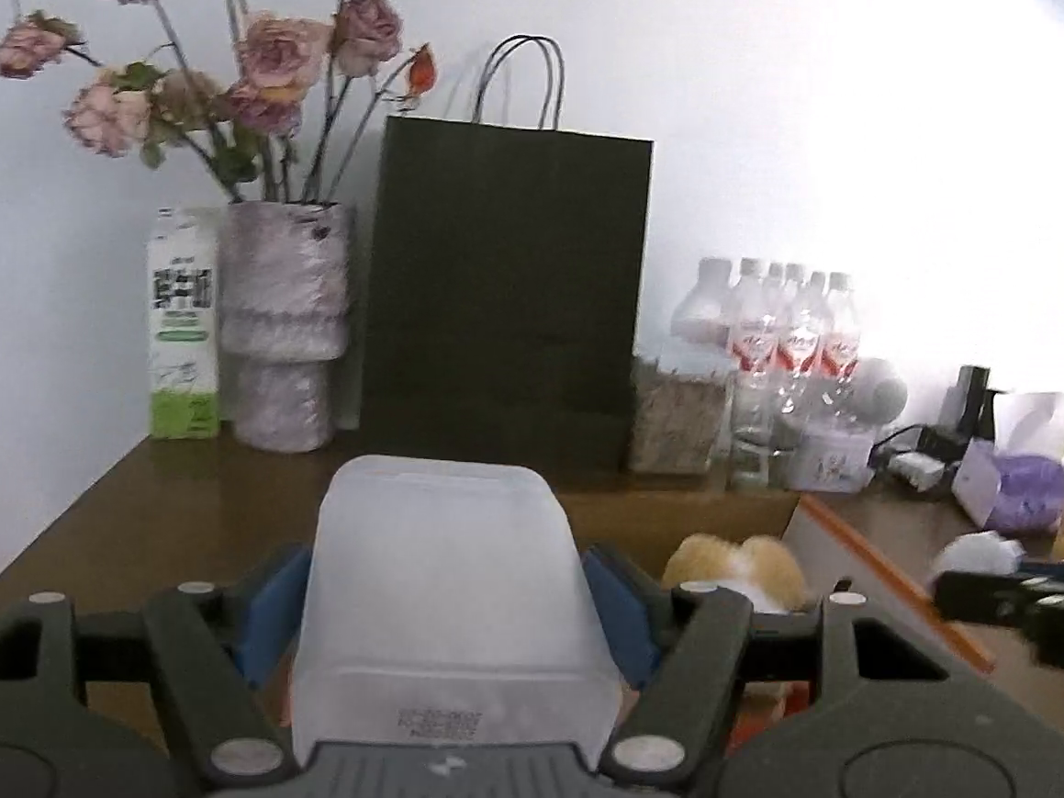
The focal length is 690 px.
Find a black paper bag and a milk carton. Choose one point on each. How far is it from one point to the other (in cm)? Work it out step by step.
Black paper bag: at (509, 238), depth ≈ 62.3 cm
Milk carton: at (182, 246), depth ≈ 63.3 cm
Gap across the image ≈ 31.9 cm
Depth gap = 63.3 − 62.3 = 1.0 cm
Total distance = √(gap across the image² + depth gap²) = √(31.9² + 1.0²) = 31.9 cm
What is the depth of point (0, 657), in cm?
7.5
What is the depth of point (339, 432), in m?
0.732
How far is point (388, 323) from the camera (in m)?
0.638
